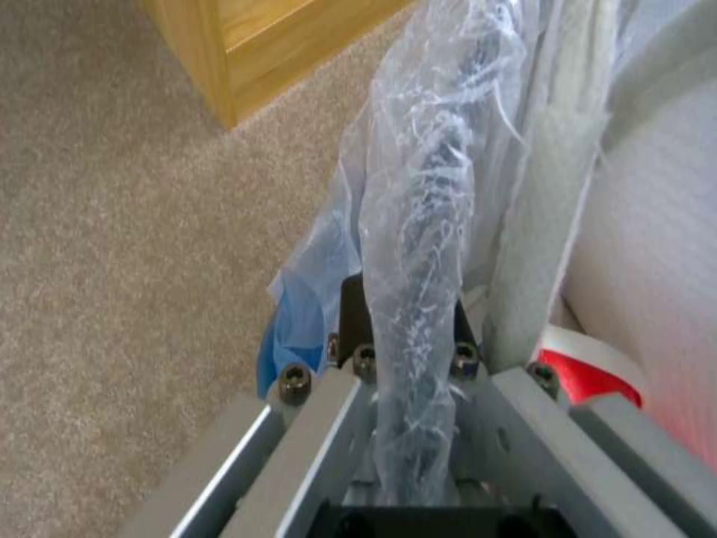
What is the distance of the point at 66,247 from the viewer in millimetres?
393

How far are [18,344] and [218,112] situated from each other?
0.279 metres

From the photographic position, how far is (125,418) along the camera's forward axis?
13.83 inches

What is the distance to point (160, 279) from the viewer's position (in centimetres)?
39.8

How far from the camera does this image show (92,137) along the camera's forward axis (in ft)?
1.436

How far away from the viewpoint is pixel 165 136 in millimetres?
454

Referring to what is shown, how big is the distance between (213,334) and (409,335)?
1.117 ft

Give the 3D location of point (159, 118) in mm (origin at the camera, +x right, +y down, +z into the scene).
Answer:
(-250, -144, 460)

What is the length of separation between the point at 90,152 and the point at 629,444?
53.4cm

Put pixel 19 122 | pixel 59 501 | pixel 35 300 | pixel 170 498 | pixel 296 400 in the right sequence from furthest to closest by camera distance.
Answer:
pixel 19 122 > pixel 35 300 > pixel 59 501 > pixel 296 400 > pixel 170 498

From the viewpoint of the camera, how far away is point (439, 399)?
0.316 ft

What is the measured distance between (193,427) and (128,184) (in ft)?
0.754

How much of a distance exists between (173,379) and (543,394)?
0.372 m

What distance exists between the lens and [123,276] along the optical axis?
39.3 cm

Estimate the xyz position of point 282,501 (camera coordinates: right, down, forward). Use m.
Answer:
(-0.013, 0.031, 0.064)

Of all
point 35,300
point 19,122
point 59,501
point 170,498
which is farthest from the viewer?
point 19,122

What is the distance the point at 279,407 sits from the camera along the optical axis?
95 millimetres

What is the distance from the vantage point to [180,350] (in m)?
0.379

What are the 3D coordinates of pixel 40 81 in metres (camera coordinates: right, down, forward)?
(-0.393, -0.175, 0.450)

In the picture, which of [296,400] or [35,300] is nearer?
[296,400]

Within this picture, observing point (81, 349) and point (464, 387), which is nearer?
point (464, 387)

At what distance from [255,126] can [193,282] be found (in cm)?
17.5
